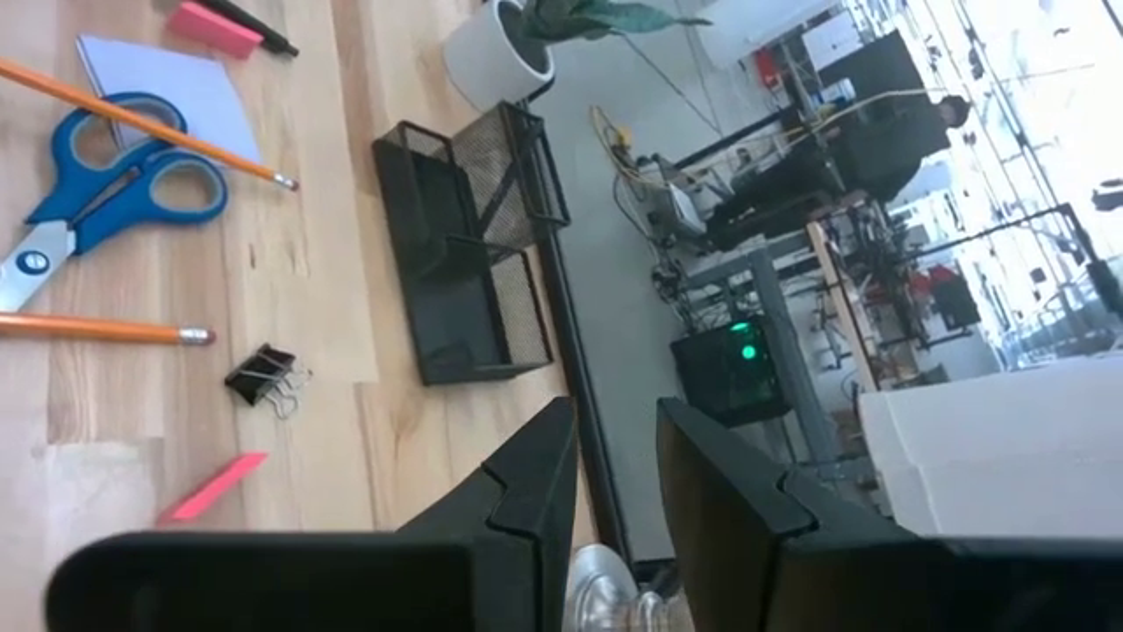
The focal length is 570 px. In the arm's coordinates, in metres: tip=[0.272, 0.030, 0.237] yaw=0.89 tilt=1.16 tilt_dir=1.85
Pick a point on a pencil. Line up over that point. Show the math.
Pencil: pixel (18, 323)
Spot straight below the gripper: (108, 529)
Error right in the image ≈ -0.060 m
Error up in the image ≈ 0.075 m
Image right, in the arm's axes = (cos(yaw), sin(yaw)) = (cos(0.89), sin(0.89)) = (0.629, 0.777)
Image up, in the arm's axes = (-sin(yaw), cos(yaw)) = (-0.777, 0.629)
Move = error right × image right + error up × image up = -0.060 × (0.629, 0.777) + 0.075 × (-0.777, 0.629) = (-0.096, 0.001) m
New position = tip + move = (0.272, 0.030) + (-0.096, 0.001) = (0.176, 0.031) m
Distance to move = √((-0.096)² + 0.001²) = 0.096 m
Already lined up (within 0.02 m)? 0.096 ≥ 0.02, so no
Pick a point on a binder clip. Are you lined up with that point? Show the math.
Binder clip: pixel (267, 378)
Spot straight below the gripper: (108, 529)
Error right in the image ≈ 0.045 m
Error up in the image ≈ 0.084 m
Image right, in the arm's axes = (cos(yaw), sin(yaw)) = (cos(0.89), sin(0.89)) = (0.629, 0.777)
Image up, in the arm's axes = (-sin(yaw), cos(yaw)) = (-0.777, 0.629)
Move = error right × image right + error up × image up = 0.045 × (0.629, 0.777) + 0.084 × (-0.777, 0.629) = (-0.037, 0.088) m
New position = tip + move = (0.272, 0.030) + (-0.037, 0.088) = (0.235, 0.118) m
Distance to move = √((-0.037)² + 0.088²) = 0.095 m
Lined up (within 0.02 m)? 0.095 ≥ 0.02, so no
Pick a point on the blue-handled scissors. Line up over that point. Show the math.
Blue-handled scissors: pixel (88, 211)
Spot straight below the gripper: (108, 529)
Error right in the image ≈ -0.056 m
Error up in the image ≈ 0.140 m
Image right, in the arm's axes = (cos(yaw), sin(yaw)) = (cos(0.89), sin(0.89)) = (0.629, 0.777)
Image up, in the arm's axes = (-sin(yaw), cos(yaw)) = (-0.777, 0.629)
Move = error right × image right + error up × image up = -0.056 × (0.629, 0.777) + 0.140 × (-0.777, 0.629) = (-0.144, 0.045) m
New position = tip + move = (0.272, 0.030) + (-0.144, 0.045) = (0.128, 0.075) m
Distance to move = √((-0.144)² + 0.045²) = 0.151 m
Already lined up (within 0.02 m)? 0.151 ≥ 0.02, so no
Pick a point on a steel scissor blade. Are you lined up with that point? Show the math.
Steel scissor blade: pixel (44, 248)
Spot straight below the gripper: (108, 529)
Error right in the image ≈ -0.065 m
Error up in the image ≈ 0.112 m
Image right, in the arm's axes = (cos(yaw), sin(yaw)) = (cos(0.89), sin(0.89)) = (0.629, 0.777)
Image up, in the arm's axes = (-sin(yaw), cos(yaw)) = (-0.777, 0.629)
Move = error right × image right + error up × image up = -0.065 × (0.629, 0.777) + 0.112 × (-0.777, 0.629) = (-0.128, 0.020) m
New position = tip + move = (0.272, 0.030) + (-0.128, 0.020) = (0.144, 0.050) m
Distance to move = √((-0.128)² + 0.020²) = 0.130 m
Lined up (within 0.02 m)? 0.130 ≥ 0.02, so no
